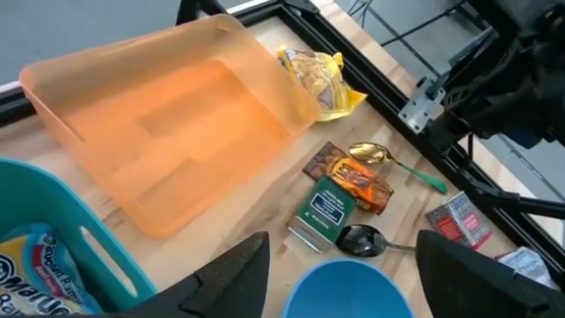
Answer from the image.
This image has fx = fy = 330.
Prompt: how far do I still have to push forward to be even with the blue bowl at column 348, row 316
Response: Something like 20.0 centimeters.

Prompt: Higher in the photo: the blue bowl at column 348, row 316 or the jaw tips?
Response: The jaw tips are higher in the photo.

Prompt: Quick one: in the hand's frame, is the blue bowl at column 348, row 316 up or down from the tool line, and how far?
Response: It's 20.6 centimeters down in the gripper's frame.

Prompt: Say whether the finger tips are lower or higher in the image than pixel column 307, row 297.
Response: In the image, the finger tips appear higher than pixel column 307, row 297.

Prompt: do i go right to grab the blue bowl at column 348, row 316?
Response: Yep.

